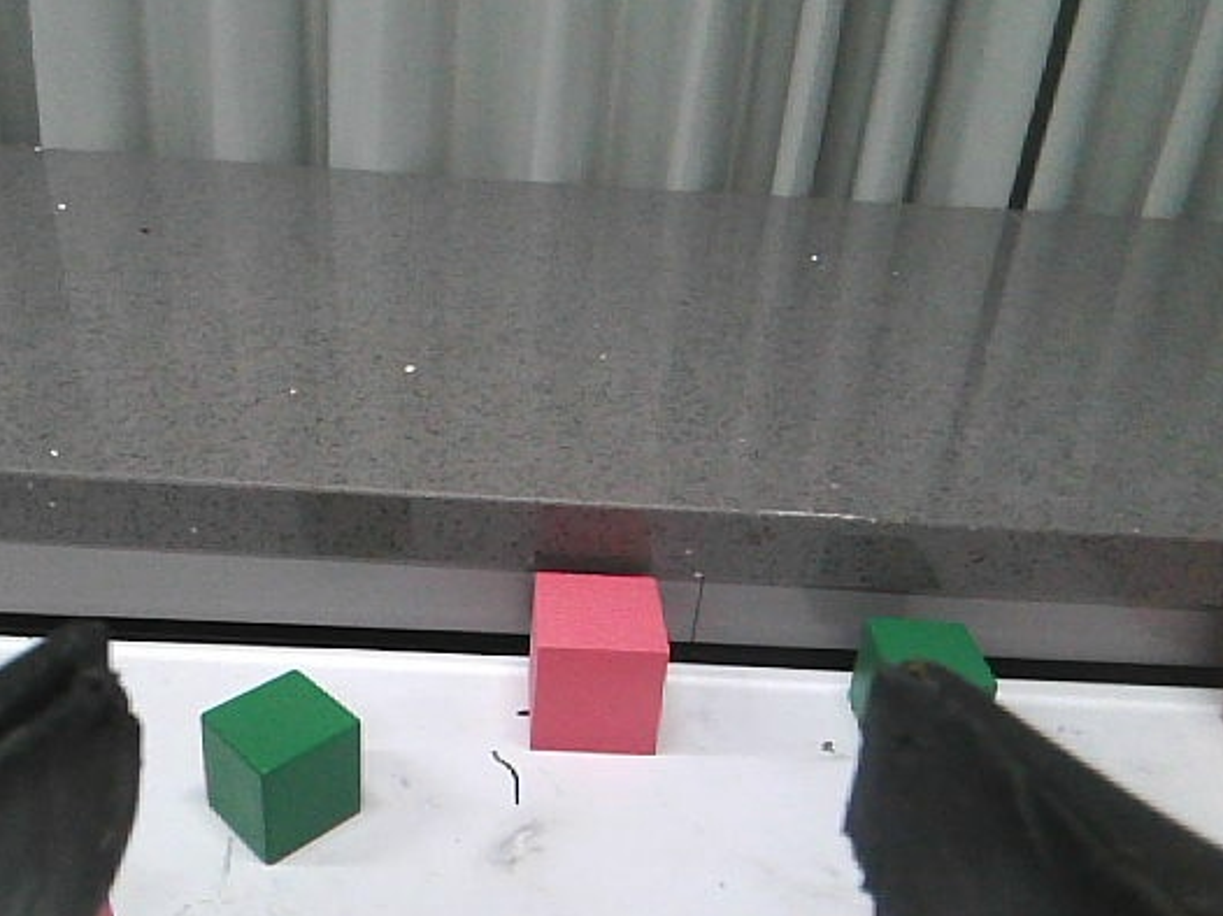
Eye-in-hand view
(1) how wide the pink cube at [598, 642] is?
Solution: 60 mm
